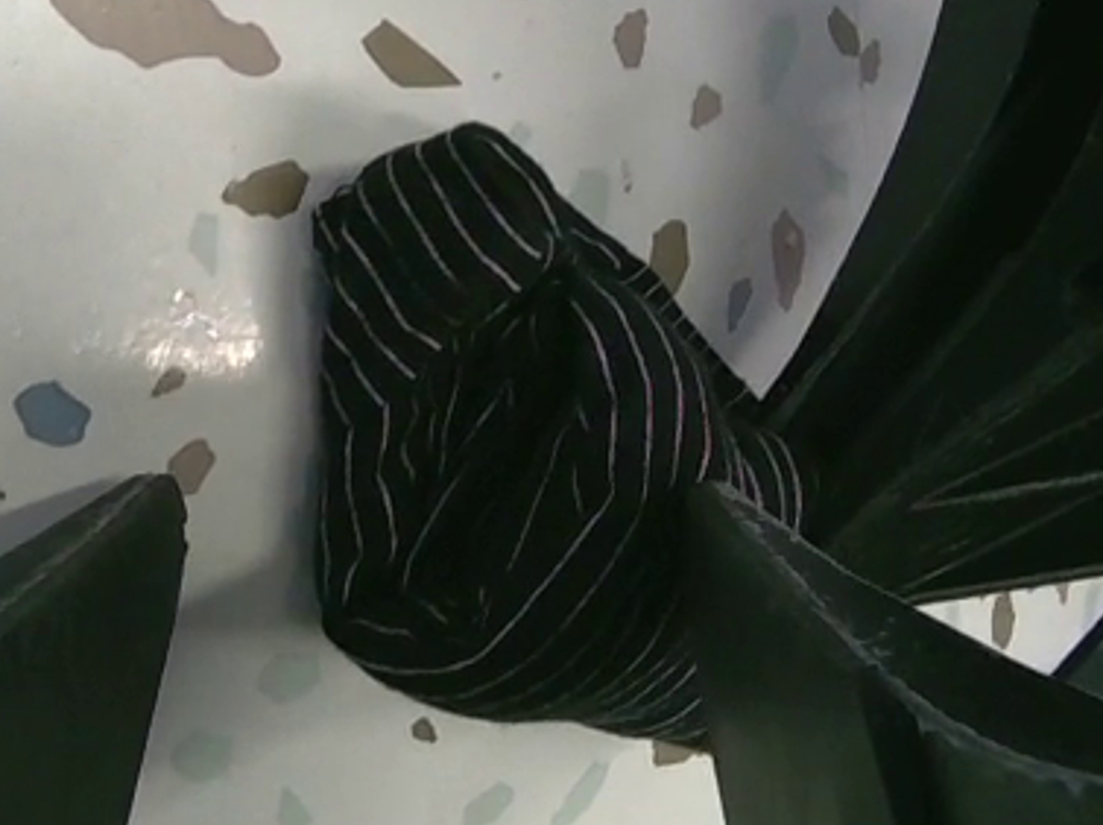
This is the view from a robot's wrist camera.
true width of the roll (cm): 6.6
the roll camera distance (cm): 15.8
